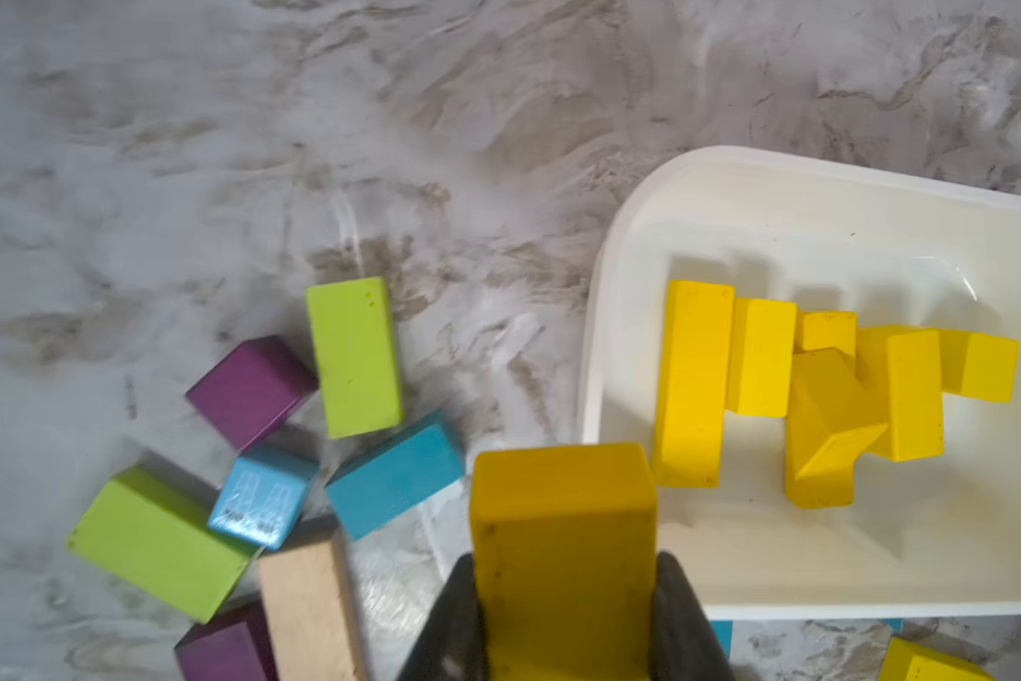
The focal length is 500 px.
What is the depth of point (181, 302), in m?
0.21
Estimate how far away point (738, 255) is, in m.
0.24
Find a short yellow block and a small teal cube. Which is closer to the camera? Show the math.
Short yellow block: pixel (765, 322), depth ≈ 22.1 cm
Small teal cube: pixel (266, 487), depth ≈ 19.7 cm
Comparison: 19.7 < 22.1
Closer to the camera: small teal cube
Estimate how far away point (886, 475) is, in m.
0.27
